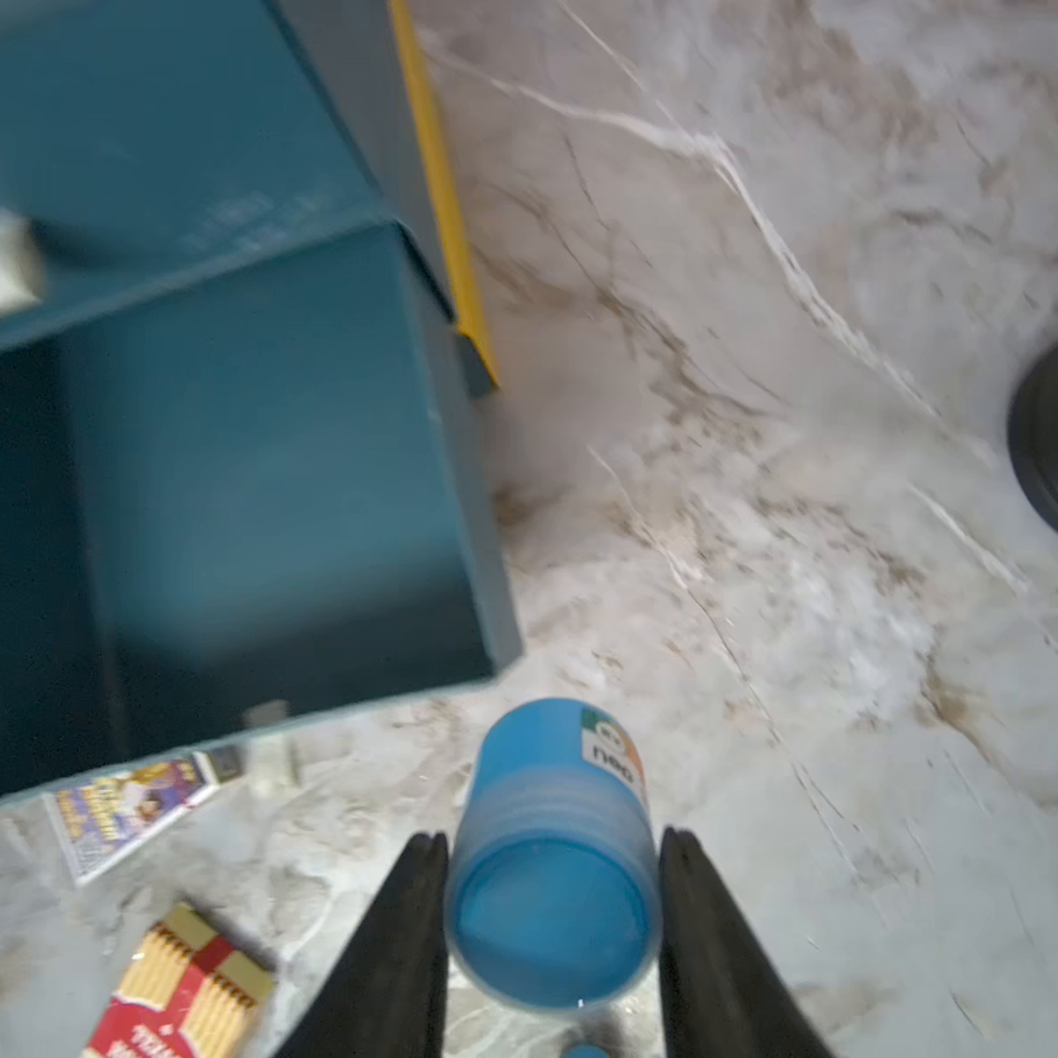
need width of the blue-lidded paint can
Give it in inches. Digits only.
1.2
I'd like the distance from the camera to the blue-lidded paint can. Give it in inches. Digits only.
3.5
